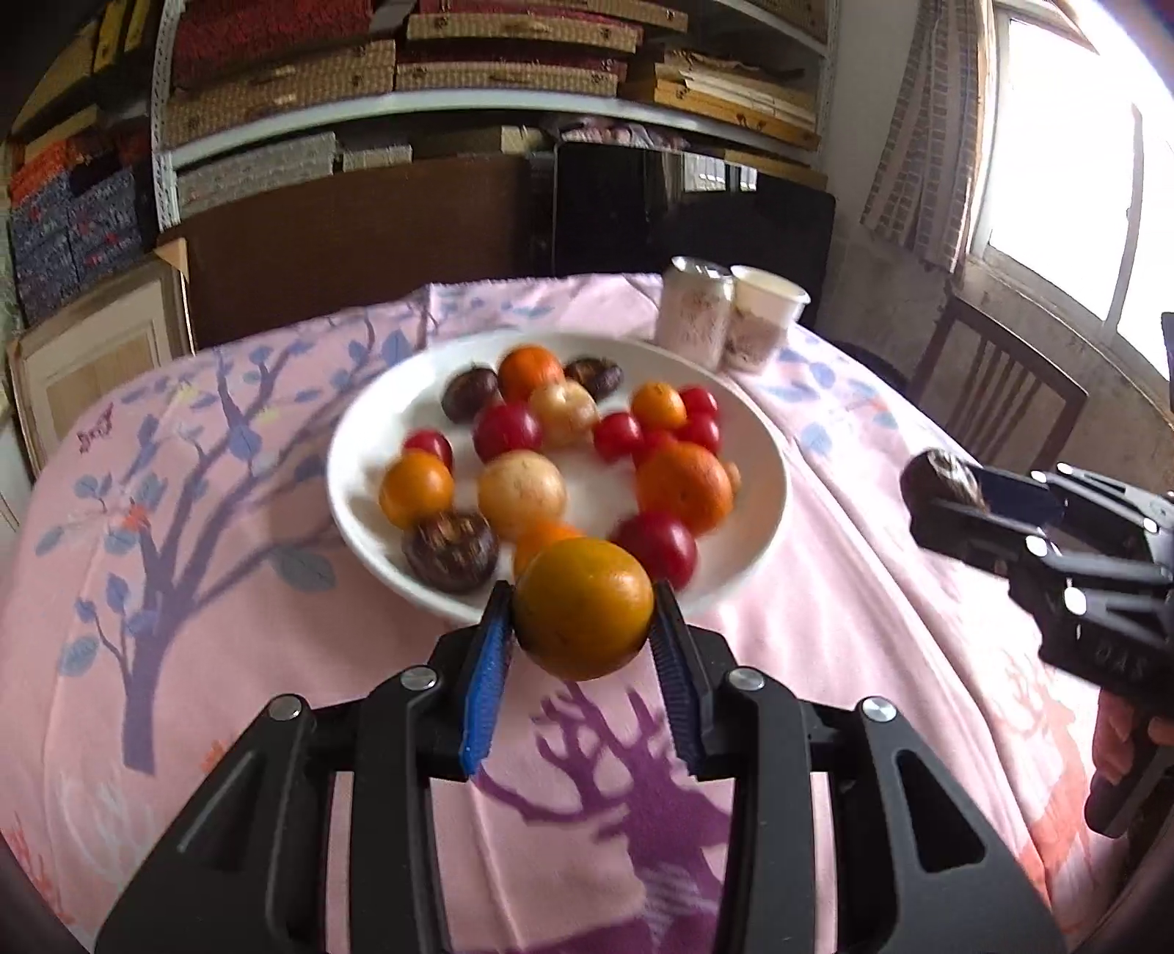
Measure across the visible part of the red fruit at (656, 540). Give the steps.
Real span ≈ 3.5 cm
Endpoints: (631, 517), (692, 574)
Apparent span = √((692 - 631)² + (574 - 517)²) = 83 px
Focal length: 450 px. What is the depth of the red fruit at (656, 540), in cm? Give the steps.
Depth = focal length × real span / apparent span = 450 × 3.5 / 83 = 19.0 cm
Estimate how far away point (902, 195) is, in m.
0.896
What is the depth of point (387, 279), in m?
0.881
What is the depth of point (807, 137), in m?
1.002
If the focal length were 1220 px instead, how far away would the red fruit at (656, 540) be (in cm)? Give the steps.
Depth = focal length × real span / apparent span = 1220 × 3.5 / 83 = 51.4 cm
